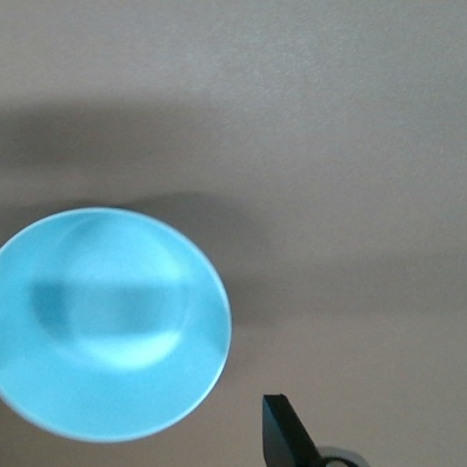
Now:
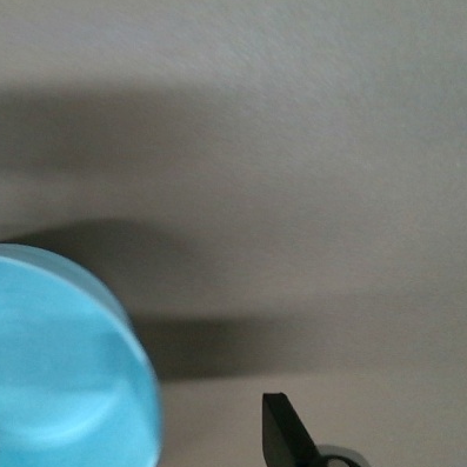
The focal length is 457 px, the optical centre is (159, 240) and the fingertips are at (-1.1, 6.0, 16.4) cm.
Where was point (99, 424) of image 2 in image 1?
[171, 351]
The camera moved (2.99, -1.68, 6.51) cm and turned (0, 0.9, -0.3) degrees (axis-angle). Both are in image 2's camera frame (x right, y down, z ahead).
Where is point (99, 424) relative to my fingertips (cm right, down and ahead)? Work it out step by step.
Match in image 1: (171, 351)
Lens distortion: small
Corrected for the turn = (171, 351) rotated by (0, -0.9, 0.3) degrees = (163, 351)
Shift in y = 351 - 424 = -73 px
Pixels from centre = 351 - 240 = 111 px
Depth = (focal length × move down - pixels from centre × move ahead) / shift = (457 × (-1.68) - 111 × 6.51) / (-73) = (-767.76 - 722.61) / (-73) = -1490.37 / (-73) = 20.4 cm
Right of the camera = (x - centre x) × depth / focal length = (99 - 159) × 20.4 / 457 = -2.7 cm
Down from the camera = (y - centre y) × depth / focal length = (424 - 240) × 20.4 / 457 = 8.2 cm
From the fingertips = (right, down, depth) - fingertips = (-2.7, 8.2, 20.4) - (-1.1, 6.0, 16.4) = (-1.6, 2.2, 4.0) cm
Would the fingertips close on that exact spot? no
